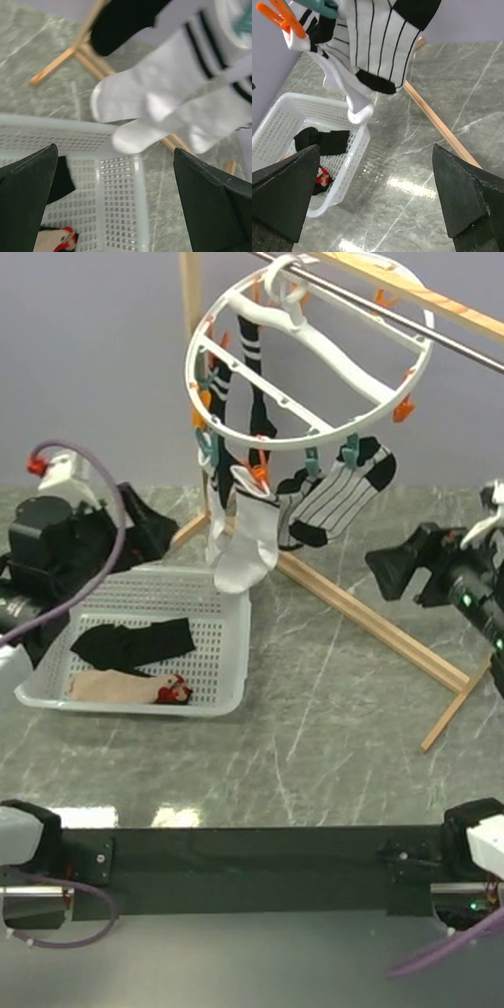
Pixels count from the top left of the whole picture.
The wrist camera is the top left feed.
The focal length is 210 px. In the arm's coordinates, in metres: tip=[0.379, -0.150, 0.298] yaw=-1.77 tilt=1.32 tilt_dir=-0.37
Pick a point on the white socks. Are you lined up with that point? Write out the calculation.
White socks: pixel (155, 104)
Where the gripper would land, going straight down: (37, 185)
Gap right in the image: about 0.093 m
Gap up in the image: about 0.092 m
Image right, in the arm's axes = (cos(yaw), sin(yaw)) = (cos(-1.77), sin(-1.77)) = (-0.198, -0.980)
Image up, in the arm's axes = (-sin(yaw), cos(yaw)) = (0.980, -0.198)
Move = gap right * image right + gap up * image up = 0.093 * (-0.198, -0.980) + 0.092 * (0.980, -0.198) = (0.072, -0.109) m
Goal = tip + move = (0.379, -0.150) + (0.072, -0.109) = (0.451, -0.259) m
Distance to move = sqrt(0.072^2 + (-0.109)^2) = 0.131 m
Lined up (within 0.02 m)? 0.131 >= 0.02, so no
